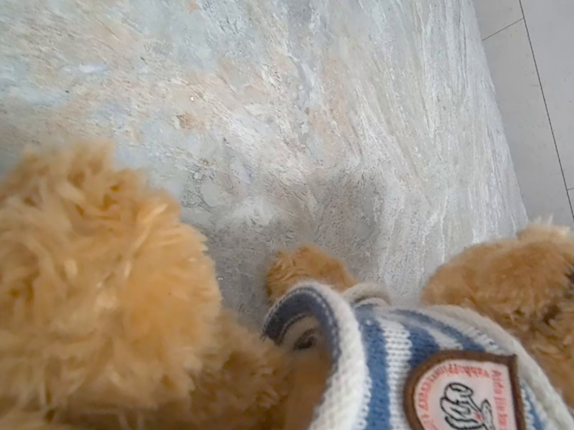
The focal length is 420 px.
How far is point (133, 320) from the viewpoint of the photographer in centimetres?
8.8

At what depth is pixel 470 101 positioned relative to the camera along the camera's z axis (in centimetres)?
51.5

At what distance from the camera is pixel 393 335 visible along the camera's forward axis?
11.8 cm

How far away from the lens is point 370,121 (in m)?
0.324

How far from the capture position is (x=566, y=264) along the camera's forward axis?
0.142 meters

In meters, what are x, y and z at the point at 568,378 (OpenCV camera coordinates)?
(0.091, 0.050, 0.129)

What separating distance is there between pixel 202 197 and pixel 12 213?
0.362 ft

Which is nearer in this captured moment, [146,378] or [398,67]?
[146,378]

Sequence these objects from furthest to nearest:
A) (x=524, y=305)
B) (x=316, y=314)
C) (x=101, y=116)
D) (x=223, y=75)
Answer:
1. (x=223, y=75)
2. (x=101, y=116)
3. (x=524, y=305)
4. (x=316, y=314)

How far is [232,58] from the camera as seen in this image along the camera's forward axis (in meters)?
0.230

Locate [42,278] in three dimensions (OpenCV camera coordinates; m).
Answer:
(-0.047, 0.012, 0.081)

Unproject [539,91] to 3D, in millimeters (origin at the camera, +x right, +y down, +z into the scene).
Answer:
(367, -164, 624)

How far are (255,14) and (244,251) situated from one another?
132 mm

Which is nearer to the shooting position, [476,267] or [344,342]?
[344,342]

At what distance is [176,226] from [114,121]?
9.3 cm

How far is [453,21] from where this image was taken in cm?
53.0

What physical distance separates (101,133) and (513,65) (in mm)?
649

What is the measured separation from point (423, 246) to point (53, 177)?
29.7 cm

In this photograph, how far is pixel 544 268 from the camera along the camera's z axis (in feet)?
0.474

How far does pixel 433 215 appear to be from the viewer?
0.364 meters

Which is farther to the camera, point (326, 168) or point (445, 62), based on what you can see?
point (445, 62)

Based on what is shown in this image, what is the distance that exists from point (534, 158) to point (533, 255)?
1.863 feet

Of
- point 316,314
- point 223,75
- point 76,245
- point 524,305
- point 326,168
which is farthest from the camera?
point 326,168
